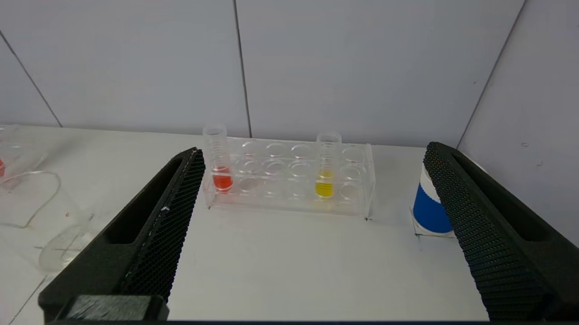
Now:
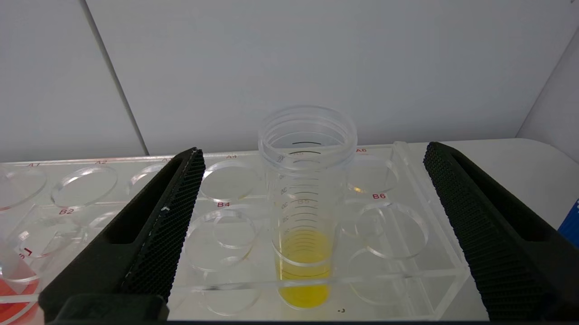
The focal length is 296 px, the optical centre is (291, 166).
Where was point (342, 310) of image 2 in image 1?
[337, 205]
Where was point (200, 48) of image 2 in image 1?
[288, 90]
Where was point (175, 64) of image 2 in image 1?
[275, 95]
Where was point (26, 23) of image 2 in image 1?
[217, 74]
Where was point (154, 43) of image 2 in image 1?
[268, 85]
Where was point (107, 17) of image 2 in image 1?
[250, 74]
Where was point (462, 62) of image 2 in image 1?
[421, 106]
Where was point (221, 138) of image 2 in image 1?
[290, 132]
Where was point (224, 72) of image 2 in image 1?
[298, 101]
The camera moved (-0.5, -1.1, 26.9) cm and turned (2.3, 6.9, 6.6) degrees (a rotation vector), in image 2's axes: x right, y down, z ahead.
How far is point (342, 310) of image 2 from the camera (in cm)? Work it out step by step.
Match in image 1: (337, 205)
Lens distortion: small
Without the rotation = (337, 205) rotated by (-2.3, -6.9, -6.6) degrees = (306, 213)
Parallax in y = 213 - 310 = -97 px
Pixels from centre = 213 - 166 = 47 px
Depth = (focal length · move down - pixels from centre · move ahead) / parallax = (296 · (-1.1) - 47 · 26.9) / (-97) = (-325.6 - 1264.3) / (-97) = -1589.9 / (-97) = 16.4 cm
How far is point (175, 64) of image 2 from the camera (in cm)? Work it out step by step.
Match in image 1: (275, 95)
Lens distortion: small
Without the rotation = (275, 95) rotated by (-2.3, -6.9, -6.6) degrees = (232, 111)
Parallax in x = 232 - 175 = 57 px
Pixels from centre = 232 - 291 = -59 px
Depth = (focal length · move right - pixels from centre · move ahead) / parallax = (296 · (-0.5) - (-59) · 26.9) / 57 = (-148 - (-1587.1)) / 57 = 1439.1 / 57 = 25.2 cm
